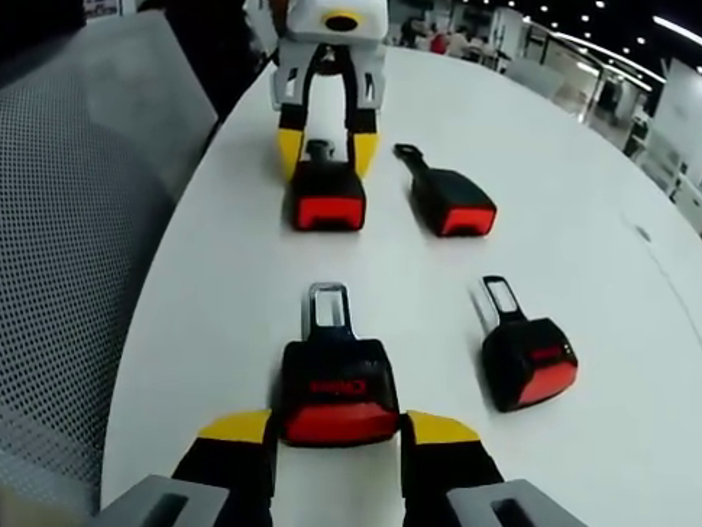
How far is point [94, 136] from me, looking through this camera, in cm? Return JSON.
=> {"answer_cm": 18.8}
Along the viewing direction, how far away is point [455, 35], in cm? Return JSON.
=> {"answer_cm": 420.6}
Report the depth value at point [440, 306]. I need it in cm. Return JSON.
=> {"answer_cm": 18.9}
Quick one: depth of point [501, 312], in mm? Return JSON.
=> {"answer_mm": 175}
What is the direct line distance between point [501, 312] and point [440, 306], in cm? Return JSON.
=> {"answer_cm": 4.0}
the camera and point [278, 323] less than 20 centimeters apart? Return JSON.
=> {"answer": true}
